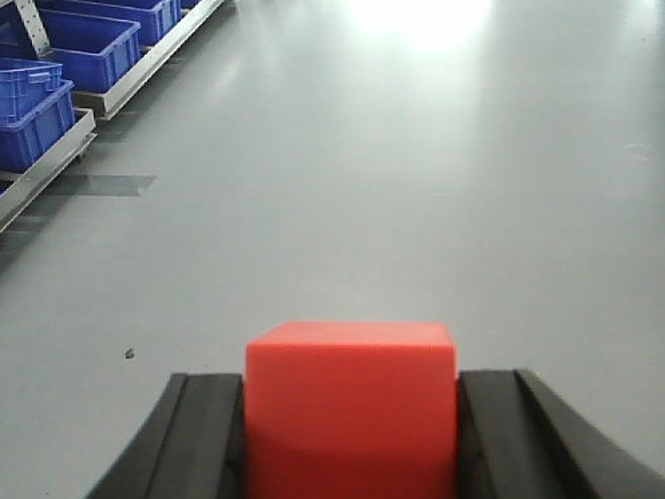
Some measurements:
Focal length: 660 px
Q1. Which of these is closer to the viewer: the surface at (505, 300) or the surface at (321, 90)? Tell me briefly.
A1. The surface at (505, 300), by the look of it.

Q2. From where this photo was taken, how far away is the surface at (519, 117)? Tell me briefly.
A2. Somewhere near 228 centimetres.

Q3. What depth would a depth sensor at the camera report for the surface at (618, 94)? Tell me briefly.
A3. Around 230 centimetres.

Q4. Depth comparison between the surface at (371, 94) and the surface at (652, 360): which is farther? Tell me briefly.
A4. The more distant is the surface at (371, 94).

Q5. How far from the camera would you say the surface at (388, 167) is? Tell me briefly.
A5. It's 214 centimetres away.

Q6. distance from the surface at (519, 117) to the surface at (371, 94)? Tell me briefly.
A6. Best guess: 61 centimetres.

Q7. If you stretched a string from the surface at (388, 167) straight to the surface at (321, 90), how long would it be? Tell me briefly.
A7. 71 centimetres

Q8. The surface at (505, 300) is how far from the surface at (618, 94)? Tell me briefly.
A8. Looks like 115 centimetres.

